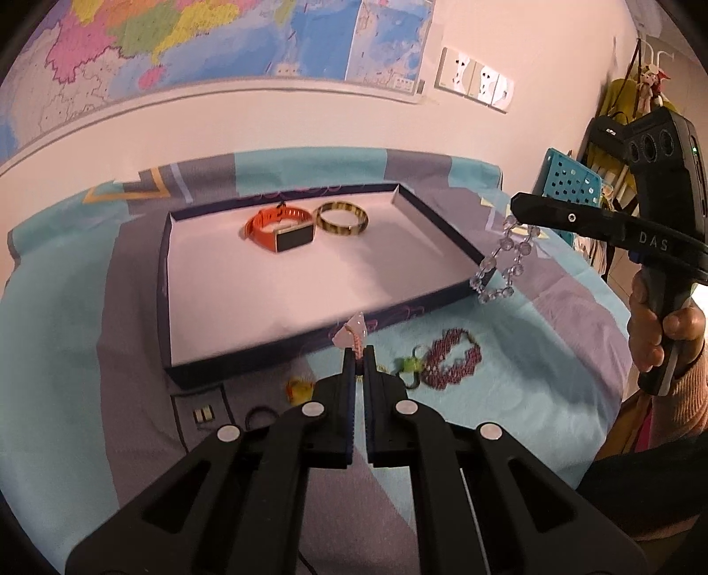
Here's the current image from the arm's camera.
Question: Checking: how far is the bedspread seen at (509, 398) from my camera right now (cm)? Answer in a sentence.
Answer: Looking through the camera, the bedspread seen at (509, 398) is about 18.3 centimetres away.

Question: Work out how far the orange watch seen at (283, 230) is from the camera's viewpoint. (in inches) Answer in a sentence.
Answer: Relative to the camera, the orange watch seen at (283, 230) sits at a depth of 9.5 inches.

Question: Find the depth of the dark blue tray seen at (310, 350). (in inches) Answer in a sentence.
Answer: From where the picture was taken, the dark blue tray seen at (310, 350) is about 7.2 inches away.

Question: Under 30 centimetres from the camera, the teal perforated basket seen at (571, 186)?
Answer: nope

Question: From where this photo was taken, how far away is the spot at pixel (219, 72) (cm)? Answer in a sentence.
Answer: Along the camera's viewing axis, the spot at pixel (219, 72) is 23.4 centimetres out.

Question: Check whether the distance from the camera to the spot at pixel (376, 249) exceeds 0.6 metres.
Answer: nope

